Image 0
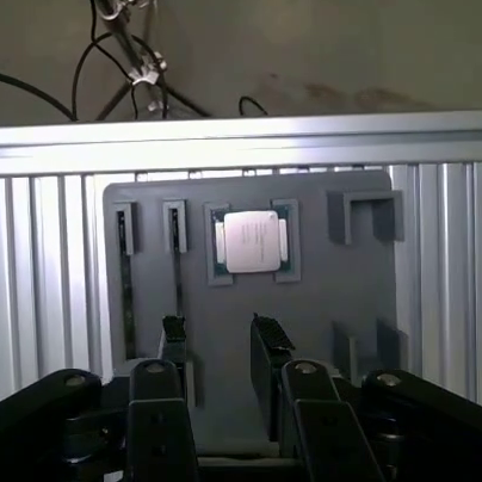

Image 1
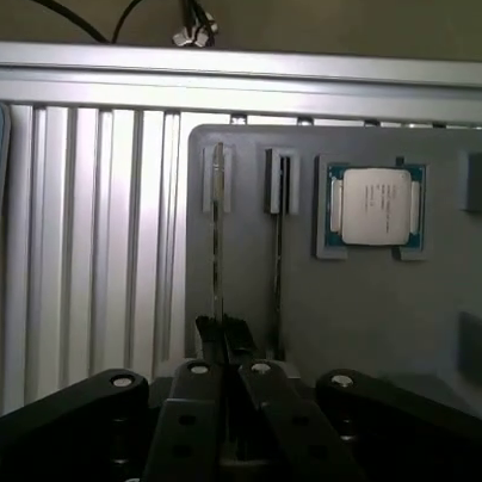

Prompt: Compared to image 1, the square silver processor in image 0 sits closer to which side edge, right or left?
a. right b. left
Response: b

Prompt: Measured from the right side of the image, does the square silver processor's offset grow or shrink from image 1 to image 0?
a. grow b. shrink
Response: a

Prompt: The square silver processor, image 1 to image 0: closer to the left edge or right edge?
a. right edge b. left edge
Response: b

